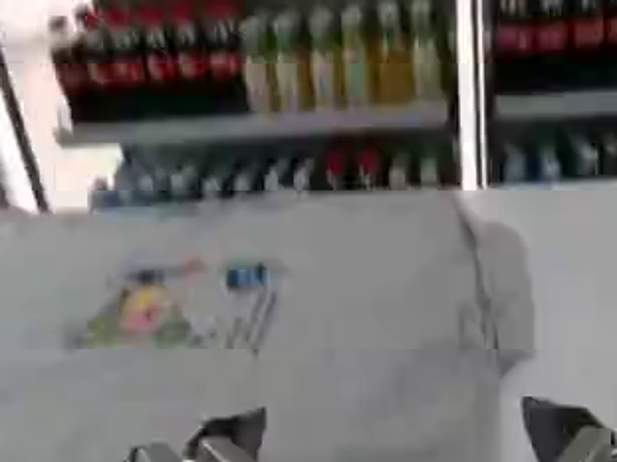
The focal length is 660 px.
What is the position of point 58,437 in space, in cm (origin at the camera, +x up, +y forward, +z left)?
(-10.0, 32.3, 11.9)

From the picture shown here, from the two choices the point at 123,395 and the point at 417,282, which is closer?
the point at 123,395

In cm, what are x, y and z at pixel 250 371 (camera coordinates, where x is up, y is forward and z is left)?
(-7.5, 34.8, 3.0)

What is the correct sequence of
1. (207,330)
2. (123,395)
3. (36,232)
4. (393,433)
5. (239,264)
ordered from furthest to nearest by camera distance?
(36,232), (239,264), (207,330), (123,395), (393,433)

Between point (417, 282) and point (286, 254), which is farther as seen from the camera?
point (286, 254)

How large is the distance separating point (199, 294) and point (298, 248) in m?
0.08

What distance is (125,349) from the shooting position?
37.9 centimetres

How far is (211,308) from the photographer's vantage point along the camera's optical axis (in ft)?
1.33

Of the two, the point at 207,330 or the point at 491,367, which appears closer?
the point at 491,367

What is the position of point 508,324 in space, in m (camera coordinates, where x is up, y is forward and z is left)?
(-0.051, 0.350, -0.111)

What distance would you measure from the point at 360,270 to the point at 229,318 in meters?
0.09

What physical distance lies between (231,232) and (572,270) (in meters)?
0.24

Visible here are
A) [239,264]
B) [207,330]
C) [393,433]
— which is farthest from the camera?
[239,264]

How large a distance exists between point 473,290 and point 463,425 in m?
0.11

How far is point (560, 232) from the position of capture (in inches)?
16.87

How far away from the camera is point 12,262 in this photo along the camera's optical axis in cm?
49.3

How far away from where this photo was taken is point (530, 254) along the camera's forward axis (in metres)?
0.41

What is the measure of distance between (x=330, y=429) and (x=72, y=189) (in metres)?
1.58

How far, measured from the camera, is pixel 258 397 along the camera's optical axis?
0.33 meters

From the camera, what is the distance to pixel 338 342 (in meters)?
0.36

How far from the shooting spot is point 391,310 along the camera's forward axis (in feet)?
1.24

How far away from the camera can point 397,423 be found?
30.0cm

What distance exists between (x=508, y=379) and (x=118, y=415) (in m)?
0.20
